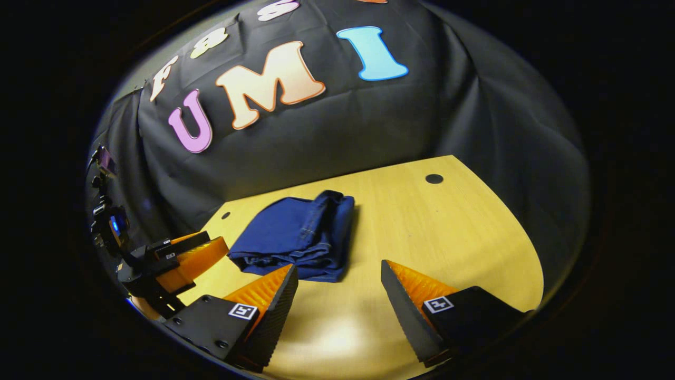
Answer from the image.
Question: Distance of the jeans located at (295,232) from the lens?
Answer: approximately 34.1 cm

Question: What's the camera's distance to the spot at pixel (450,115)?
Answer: approximately 44.1 cm

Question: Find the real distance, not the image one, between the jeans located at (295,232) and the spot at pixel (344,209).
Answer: approximately 12.3 cm

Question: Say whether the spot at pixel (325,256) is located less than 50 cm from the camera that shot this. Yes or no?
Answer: yes

